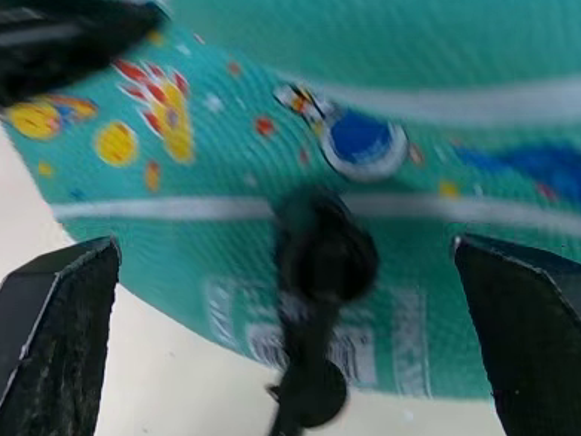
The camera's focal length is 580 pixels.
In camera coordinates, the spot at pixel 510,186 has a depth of 11.2 centimetres.
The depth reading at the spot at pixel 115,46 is 13.8 centimetres.
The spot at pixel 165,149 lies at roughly 15.3 centimetres from the camera.
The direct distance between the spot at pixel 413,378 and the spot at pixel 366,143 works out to 5.5 centimetres.
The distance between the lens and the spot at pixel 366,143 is 12.9 centimetres.
